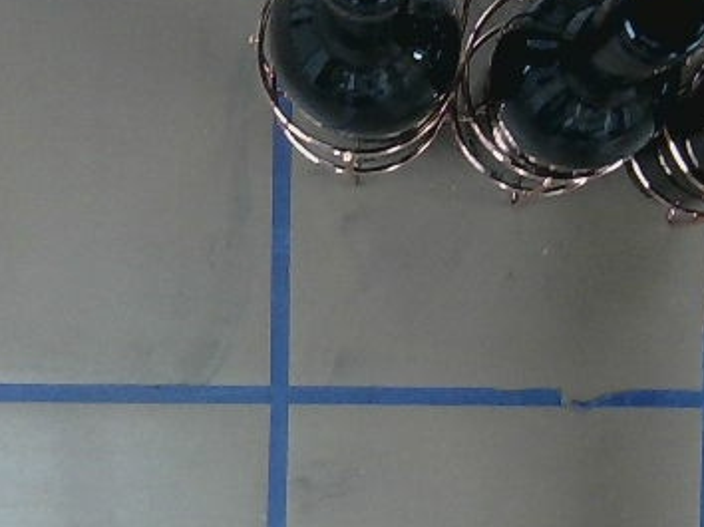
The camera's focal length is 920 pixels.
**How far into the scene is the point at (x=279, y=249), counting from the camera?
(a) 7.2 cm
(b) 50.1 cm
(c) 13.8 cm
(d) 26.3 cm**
(b)

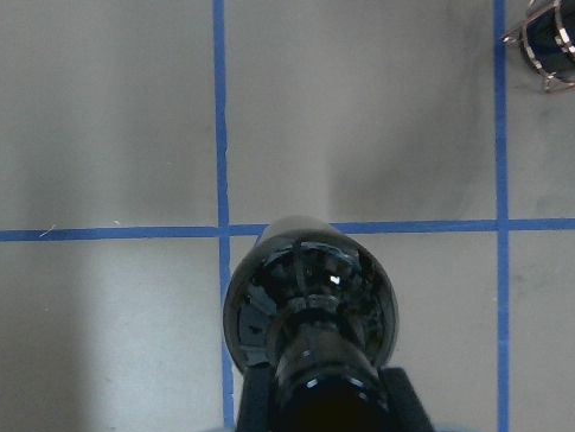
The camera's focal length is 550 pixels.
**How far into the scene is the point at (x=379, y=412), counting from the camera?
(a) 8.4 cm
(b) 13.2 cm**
(b)

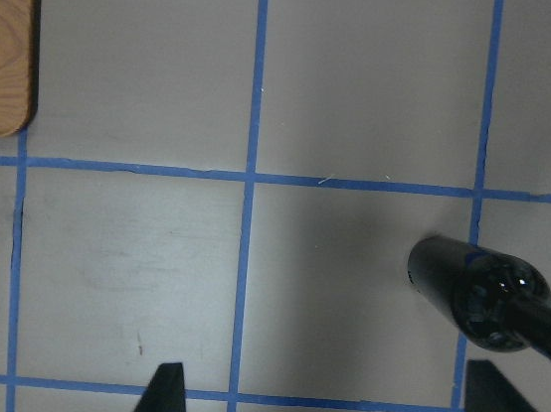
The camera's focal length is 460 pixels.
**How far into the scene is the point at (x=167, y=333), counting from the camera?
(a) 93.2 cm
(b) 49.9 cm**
(b)

